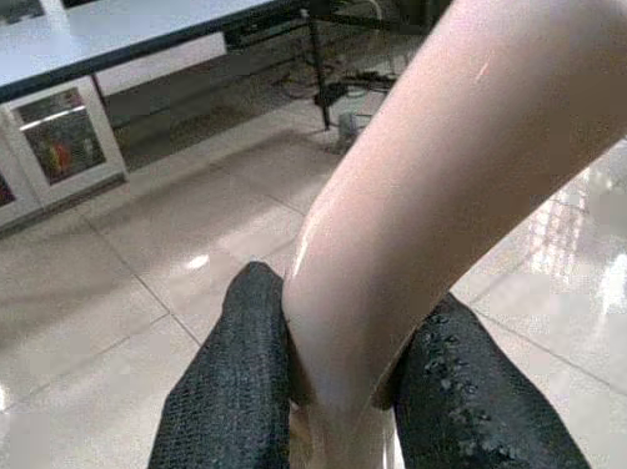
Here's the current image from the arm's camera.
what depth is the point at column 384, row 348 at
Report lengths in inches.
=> 2.9
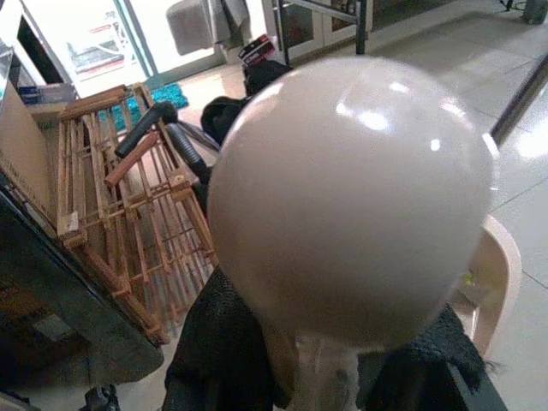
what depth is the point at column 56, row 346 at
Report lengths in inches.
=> 34.4
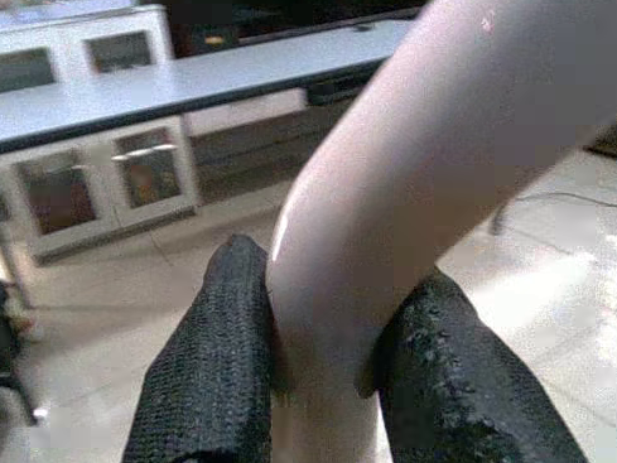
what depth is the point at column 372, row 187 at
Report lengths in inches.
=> 2.5
